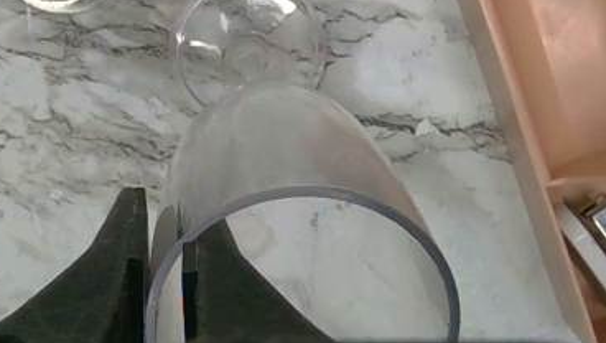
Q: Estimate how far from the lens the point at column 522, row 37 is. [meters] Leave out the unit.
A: 0.298
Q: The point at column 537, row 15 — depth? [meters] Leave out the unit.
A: 0.296
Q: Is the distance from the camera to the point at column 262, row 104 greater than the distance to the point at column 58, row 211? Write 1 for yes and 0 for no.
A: 0
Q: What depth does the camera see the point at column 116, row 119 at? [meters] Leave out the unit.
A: 0.334
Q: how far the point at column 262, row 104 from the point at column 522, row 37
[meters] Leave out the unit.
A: 0.168
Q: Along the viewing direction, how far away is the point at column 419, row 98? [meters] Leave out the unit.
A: 0.330
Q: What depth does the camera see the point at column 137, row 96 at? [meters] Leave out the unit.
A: 0.331
